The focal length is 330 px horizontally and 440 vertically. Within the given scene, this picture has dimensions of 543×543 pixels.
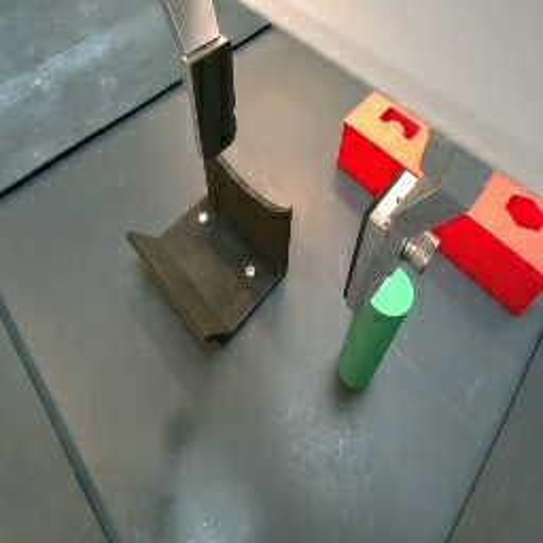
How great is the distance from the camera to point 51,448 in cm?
25.6

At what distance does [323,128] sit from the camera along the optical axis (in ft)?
1.462

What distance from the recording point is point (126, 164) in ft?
1.362

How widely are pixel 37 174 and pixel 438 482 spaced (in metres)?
0.497

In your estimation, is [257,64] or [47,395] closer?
[47,395]

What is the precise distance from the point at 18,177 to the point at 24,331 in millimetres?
173

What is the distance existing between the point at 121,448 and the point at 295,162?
0.302m

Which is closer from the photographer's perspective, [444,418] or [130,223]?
[444,418]

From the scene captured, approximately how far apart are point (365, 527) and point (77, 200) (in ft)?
1.279

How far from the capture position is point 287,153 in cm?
42.4

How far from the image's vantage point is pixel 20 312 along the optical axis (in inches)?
12.75

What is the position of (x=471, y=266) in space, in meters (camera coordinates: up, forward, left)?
(0.004, 0.337, -0.212)

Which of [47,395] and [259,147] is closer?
[47,395]

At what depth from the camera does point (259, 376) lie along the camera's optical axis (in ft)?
0.974

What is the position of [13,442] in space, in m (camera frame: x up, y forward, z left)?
(-0.098, 0.249, 0.191)

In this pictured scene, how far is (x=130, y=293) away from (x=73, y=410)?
0.307 feet

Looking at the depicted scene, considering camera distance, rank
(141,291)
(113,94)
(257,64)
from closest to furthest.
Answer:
(141,291) → (113,94) → (257,64)

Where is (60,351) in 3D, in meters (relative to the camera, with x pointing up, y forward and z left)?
(-0.056, 0.307, 0.192)

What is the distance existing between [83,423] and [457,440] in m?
0.314

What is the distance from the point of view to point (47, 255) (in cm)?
35.4

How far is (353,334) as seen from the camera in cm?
25.0

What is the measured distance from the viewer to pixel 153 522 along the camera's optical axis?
9.74 inches

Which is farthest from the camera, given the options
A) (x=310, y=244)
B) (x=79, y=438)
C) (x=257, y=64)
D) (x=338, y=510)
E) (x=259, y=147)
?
(x=257, y=64)
